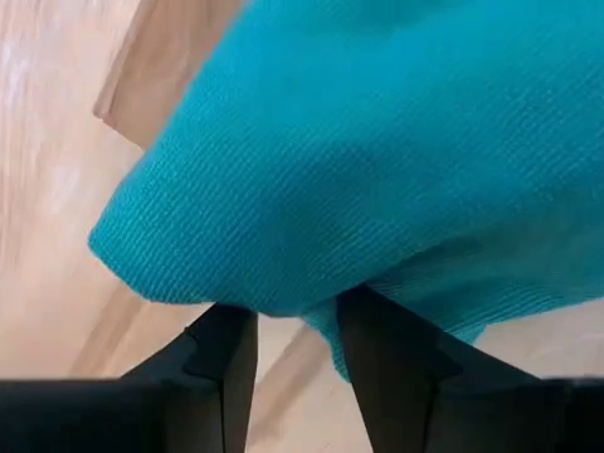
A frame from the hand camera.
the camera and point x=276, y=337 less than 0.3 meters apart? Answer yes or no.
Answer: yes
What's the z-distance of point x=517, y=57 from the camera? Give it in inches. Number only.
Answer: 3.3
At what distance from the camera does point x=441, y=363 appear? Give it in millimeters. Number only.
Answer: 65
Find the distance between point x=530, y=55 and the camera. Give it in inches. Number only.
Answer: 3.3
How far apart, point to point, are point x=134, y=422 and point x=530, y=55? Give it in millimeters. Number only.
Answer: 93
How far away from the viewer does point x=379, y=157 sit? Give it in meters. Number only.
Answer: 0.084
